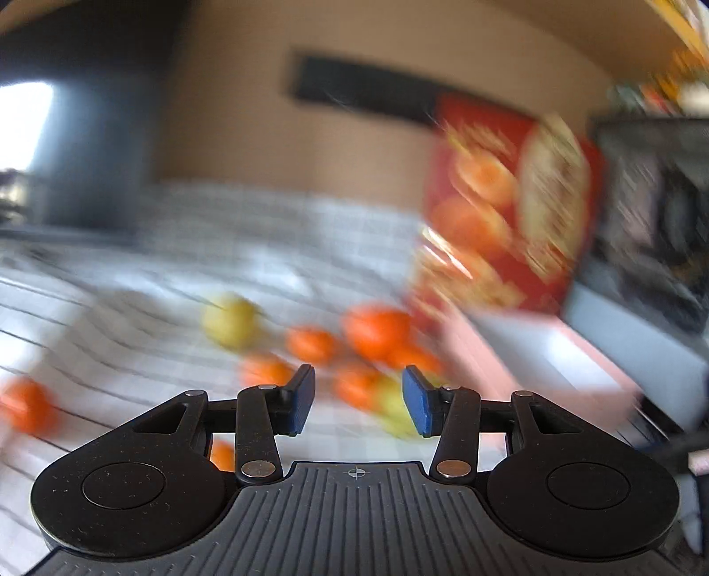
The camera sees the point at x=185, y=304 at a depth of 377 millimetres.
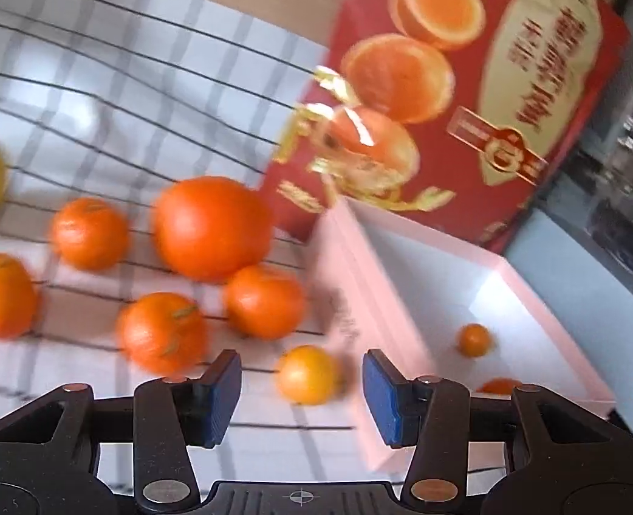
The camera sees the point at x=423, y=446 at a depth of 75 millimetres.
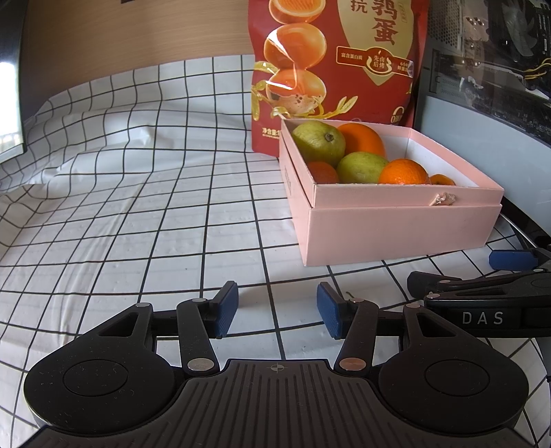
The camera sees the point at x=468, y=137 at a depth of 264 millimetres.
